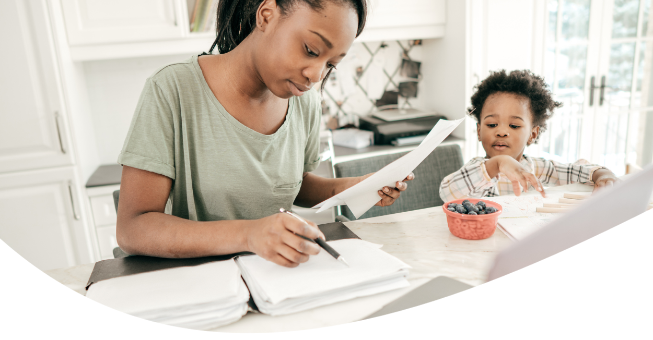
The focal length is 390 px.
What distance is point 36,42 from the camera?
1.59 meters

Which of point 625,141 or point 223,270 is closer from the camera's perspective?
point 223,270

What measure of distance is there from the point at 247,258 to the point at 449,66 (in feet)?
6.56

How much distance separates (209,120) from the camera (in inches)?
31.0

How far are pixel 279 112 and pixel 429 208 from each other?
0.40 m

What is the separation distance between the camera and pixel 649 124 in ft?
8.95

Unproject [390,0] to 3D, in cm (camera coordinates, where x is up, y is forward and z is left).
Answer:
(90, 208, -34)

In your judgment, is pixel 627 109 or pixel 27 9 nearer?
pixel 27 9

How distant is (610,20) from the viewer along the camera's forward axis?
239 centimetres

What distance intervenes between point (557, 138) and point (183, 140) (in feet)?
8.06

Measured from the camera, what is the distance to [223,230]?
60cm

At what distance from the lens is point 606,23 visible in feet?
7.84

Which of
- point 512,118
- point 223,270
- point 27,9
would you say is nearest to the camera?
point 223,270

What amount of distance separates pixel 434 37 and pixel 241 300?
6.95 feet

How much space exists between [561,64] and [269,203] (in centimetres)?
225

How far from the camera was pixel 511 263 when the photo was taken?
0.36 meters

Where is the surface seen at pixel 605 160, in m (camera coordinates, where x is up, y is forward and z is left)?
(0.07, 2.79, -1.98)

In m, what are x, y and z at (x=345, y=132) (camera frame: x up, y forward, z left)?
(0.21, 2.24, -0.11)

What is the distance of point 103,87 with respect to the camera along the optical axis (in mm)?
2109

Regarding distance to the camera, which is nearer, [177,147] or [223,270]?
[223,270]

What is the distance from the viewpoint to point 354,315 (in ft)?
1.55

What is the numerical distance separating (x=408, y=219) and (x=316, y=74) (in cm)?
35

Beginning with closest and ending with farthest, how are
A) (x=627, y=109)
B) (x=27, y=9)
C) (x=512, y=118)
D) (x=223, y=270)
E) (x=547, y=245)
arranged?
(x=547, y=245) < (x=223, y=270) < (x=512, y=118) < (x=27, y=9) < (x=627, y=109)
